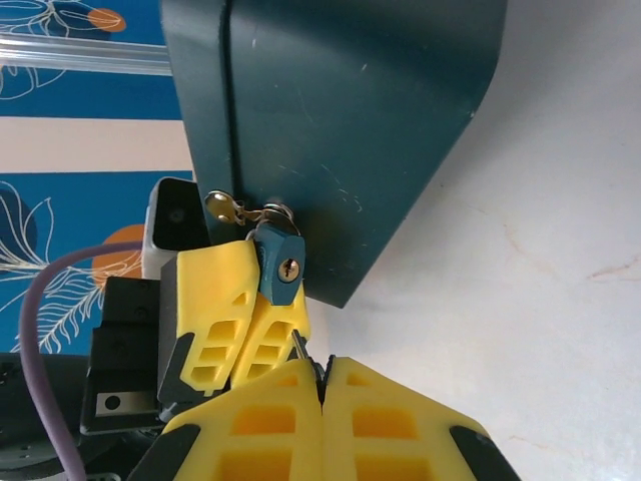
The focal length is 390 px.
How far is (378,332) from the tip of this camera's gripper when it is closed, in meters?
0.23

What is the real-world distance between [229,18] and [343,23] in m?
0.03

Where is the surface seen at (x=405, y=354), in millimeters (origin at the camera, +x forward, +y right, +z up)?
(273, 61, -80)

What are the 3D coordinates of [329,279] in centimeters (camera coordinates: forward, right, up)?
(18.0, 0.5, -1.8)

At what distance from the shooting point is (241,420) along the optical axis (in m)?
0.07

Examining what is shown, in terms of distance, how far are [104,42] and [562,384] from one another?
0.90 metres

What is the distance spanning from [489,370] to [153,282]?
0.568 feet

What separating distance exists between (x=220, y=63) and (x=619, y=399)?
16.6cm

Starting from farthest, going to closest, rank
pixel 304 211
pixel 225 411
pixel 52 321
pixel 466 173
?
1. pixel 52 321
2. pixel 466 173
3. pixel 304 211
4. pixel 225 411

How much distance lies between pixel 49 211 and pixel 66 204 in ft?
0.10

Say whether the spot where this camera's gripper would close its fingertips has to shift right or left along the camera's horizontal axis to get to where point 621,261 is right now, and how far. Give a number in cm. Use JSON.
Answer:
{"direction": "right", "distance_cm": 10.1}

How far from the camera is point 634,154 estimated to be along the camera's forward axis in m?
0.12

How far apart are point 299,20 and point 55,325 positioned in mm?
785

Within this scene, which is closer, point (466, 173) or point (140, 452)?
point (466, 173)

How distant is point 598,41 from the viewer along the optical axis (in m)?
0.13

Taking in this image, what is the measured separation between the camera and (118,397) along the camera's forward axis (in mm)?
169

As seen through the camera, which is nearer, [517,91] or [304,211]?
[304,211]

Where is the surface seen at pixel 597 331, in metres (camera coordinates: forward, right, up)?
(0.140, 0.101, -0.033)

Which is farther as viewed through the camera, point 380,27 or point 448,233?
point 448,233

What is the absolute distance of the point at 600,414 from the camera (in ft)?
0.46

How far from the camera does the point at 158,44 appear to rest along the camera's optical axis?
77.3 cm

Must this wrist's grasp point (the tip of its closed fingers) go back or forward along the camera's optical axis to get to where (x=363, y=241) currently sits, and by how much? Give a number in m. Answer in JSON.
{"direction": "forward", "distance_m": 0.052}

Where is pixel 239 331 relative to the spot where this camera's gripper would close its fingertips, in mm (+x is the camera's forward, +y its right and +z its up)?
(51, -30, 0)

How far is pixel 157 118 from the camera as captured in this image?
795 mm

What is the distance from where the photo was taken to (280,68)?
0.305 ft

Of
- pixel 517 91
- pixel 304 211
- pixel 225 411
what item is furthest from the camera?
pixel 517 91

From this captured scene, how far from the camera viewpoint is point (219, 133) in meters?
0.12
